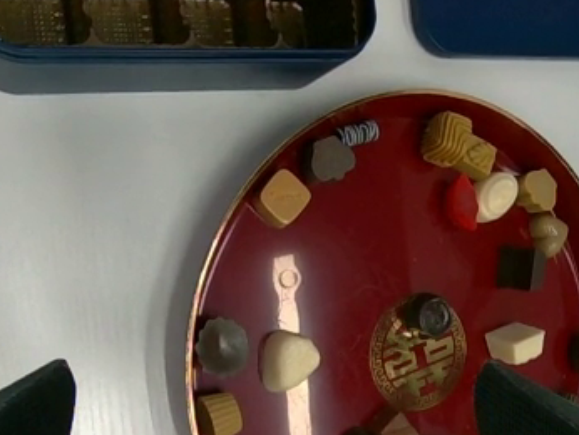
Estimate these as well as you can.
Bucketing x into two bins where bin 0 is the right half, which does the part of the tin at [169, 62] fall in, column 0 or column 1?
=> Column 1.
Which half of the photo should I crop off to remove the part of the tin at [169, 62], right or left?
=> Left.
